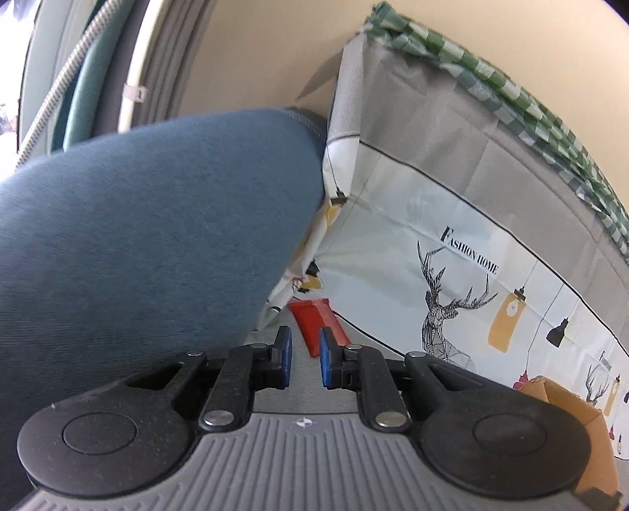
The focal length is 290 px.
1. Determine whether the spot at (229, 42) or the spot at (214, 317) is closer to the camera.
spot at (214, 317)
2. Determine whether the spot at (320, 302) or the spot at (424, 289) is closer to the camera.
spot at (320, 302)
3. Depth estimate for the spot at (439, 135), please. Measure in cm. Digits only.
40.5
